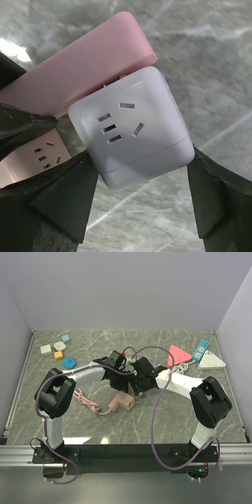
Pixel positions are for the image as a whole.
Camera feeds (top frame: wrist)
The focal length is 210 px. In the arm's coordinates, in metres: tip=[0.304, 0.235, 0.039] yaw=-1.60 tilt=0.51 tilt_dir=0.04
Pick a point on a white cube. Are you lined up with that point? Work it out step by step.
White cube: pixel (134, 131)
Going straight down, the gripper lands at: (141, 150)
Gap right in the picture ≈ -0.001 m
Gap up in the picture ≈ 0.027 m
Picture right, in the arm's axes = (cos(yaw), sin(yaw)) = (cos(-1.60), sin(-1.60)) = (-0.029, -1.000)
Picture up, in the arm's axes = (-sin(yaw), cos(yaw)) = (1.000, -0.029)
Move = gap right × picture right + gap up × picture up = -0.001 × (-0.029, -1.000) + 0.027 × (1.000, -0.029) = (0.027, 0.000) m
Goal = tip + move = (0.304, 0.235) + (0.027, 0.000) = (0.331, 0.235) m
Distance to move = √(0.027² + 0.000²) = 0.027 m
Lined up (within 0.02 m)? 0.027 ≥ 0.02, so no
